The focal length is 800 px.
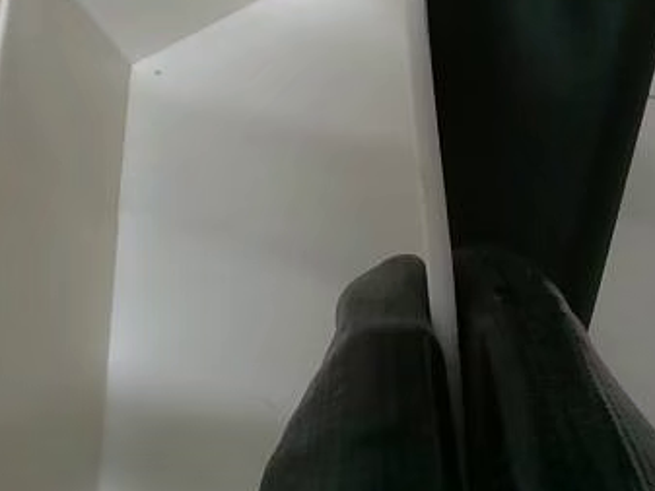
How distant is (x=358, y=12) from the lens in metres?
0.15

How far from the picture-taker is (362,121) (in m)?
0.14

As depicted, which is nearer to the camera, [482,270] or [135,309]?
[482,270]

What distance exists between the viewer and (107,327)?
0.14 metres

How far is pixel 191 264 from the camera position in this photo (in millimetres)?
143

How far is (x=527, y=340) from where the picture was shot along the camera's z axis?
71 mm

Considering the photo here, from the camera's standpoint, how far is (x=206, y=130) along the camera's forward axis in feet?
0.51

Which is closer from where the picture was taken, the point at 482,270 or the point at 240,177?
the point at 482,270

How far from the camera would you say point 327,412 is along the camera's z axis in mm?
69

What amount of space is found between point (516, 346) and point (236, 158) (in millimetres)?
89

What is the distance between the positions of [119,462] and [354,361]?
7.5cm

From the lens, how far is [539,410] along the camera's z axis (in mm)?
65

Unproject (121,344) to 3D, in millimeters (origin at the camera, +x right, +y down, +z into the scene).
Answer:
(-35, 17, 141)

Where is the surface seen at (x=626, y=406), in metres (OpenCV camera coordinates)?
(0.026, 0.014, 0.067)

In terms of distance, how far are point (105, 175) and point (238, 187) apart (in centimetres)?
2.5

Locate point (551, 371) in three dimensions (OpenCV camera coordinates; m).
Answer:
(0.019, 0.011, 0.068)

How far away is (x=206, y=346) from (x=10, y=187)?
0.04 meters

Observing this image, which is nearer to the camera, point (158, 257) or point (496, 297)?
point (496, 297)

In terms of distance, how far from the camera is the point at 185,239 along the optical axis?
14.6cm
